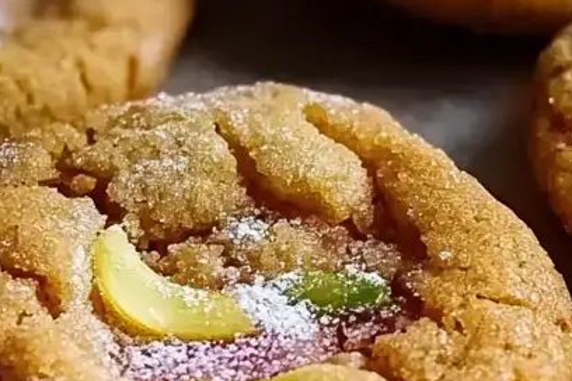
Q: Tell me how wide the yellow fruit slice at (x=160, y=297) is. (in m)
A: 0.007 m
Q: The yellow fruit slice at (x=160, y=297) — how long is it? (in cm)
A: 1.8 cm
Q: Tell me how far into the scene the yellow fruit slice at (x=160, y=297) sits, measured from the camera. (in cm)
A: 33.2 cm
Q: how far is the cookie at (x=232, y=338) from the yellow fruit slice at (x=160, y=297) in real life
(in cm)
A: 1.0 cm
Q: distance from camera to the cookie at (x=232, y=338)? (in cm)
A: 32.8 cm
